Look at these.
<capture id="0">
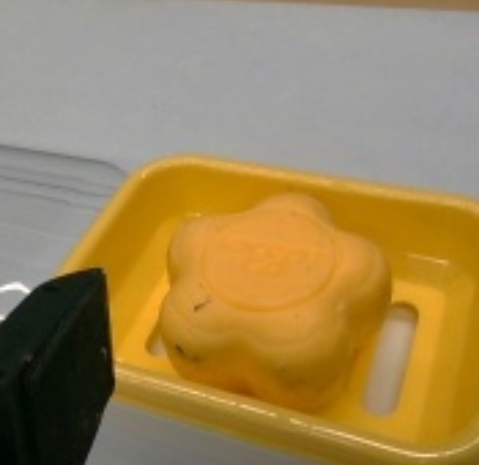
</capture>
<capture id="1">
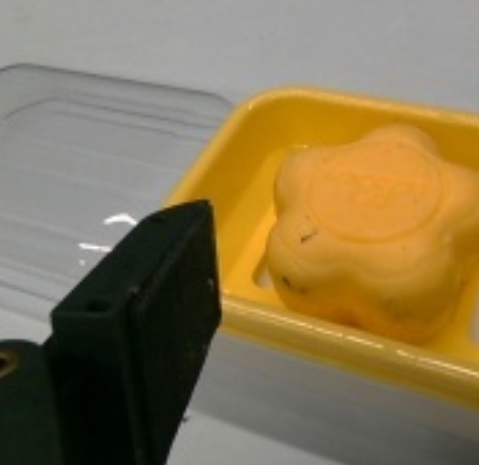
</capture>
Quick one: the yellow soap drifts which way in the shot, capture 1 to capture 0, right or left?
left
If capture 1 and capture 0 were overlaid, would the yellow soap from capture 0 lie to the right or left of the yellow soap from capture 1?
left
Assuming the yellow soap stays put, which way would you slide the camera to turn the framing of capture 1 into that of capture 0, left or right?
right
